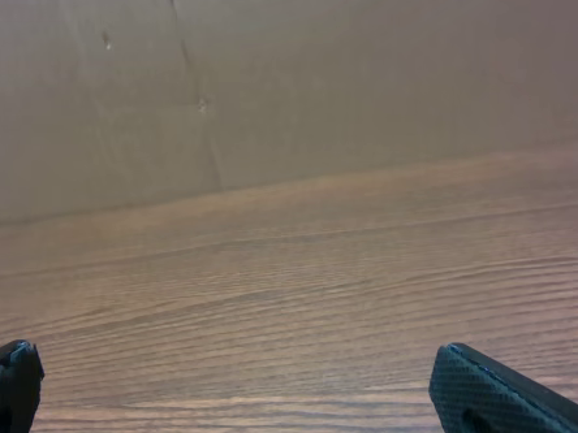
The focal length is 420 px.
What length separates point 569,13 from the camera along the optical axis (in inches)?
21.40

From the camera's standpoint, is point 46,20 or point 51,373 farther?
point 46,20

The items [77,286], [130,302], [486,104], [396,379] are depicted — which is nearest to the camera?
[396,379]

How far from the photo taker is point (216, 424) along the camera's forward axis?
0.289m

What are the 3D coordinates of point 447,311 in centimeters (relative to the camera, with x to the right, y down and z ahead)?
(12.6, 7.7, 36.0)

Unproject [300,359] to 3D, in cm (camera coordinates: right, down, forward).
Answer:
(0.8, 11.1, 33.2)

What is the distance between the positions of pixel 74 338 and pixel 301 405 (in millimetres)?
231

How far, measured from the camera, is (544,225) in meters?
0.447

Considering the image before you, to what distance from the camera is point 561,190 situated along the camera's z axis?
50.3 cm

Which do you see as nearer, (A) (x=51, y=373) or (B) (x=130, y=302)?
(A) (x=51, y=373)

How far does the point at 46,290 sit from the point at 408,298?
39.5cm

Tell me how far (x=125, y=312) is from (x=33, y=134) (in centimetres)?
35.4

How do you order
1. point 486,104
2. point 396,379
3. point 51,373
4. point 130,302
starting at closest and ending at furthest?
point 396,379, point 51,373, point 130,302, point 486,104

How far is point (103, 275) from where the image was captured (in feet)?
1.562

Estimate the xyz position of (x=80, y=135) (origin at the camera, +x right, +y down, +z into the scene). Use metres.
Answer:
(-0.308, -0.119, 0.588)

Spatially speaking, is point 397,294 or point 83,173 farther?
point 83,173

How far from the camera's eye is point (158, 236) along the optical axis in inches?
21.36

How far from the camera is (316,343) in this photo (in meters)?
0.346

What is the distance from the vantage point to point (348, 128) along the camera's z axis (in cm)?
60.0

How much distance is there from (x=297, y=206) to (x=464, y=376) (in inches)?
18.70

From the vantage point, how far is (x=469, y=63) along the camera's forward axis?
22.23 inches

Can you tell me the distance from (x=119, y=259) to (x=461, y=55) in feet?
1.649

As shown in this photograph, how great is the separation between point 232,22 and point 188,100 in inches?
4.65
